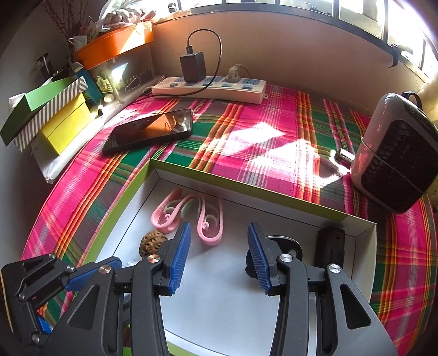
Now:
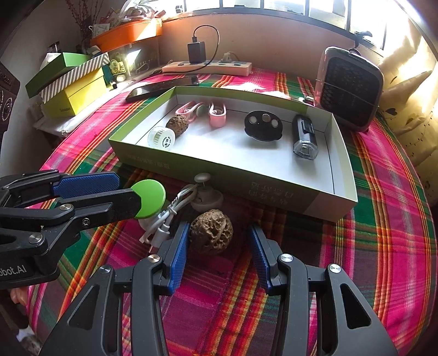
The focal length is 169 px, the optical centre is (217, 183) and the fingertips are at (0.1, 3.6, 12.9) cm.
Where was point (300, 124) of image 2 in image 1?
[329, 249]
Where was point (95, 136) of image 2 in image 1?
[72, 213]
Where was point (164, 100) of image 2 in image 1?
[139, 183]
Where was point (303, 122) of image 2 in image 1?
[334, 246]
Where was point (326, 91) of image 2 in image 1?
[374, 166]
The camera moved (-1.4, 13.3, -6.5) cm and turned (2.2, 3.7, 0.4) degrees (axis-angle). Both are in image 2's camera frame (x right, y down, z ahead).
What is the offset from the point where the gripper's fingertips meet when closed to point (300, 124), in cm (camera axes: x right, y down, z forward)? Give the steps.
Same point in image 1: (329, 249)
Lens distortion: too large to triangulate
Depth ≈ 17.9 cm
Right of the camera ≈ 10.1 cm
Down from the camera ≈ -7.3 cm
From the fingertips = (right, down, depth) − fingertips = (10.1, -7.3, 17.9) − (0.1, 3.6, 12.9) = (10.0, -10.9, 5.0) cm
Is that point where the fingertips would close? no
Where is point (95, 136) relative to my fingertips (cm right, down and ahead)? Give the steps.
Same point in image 1: (72, 213)
Lens distortion: too large to triangulate
Depth ≈ 22.8 cm
Right of the camera ≈ -21.3 cm
Down from the camera ≈ -8.2 cm
From the fingertips = (right, down, depth) − fingertips = (-21.3, -8.2, 22.8) − (0.1, 3.6, 12.9) = (-21.4, -11.8, 9.9) cm
Is that point where the fingertips would close? no
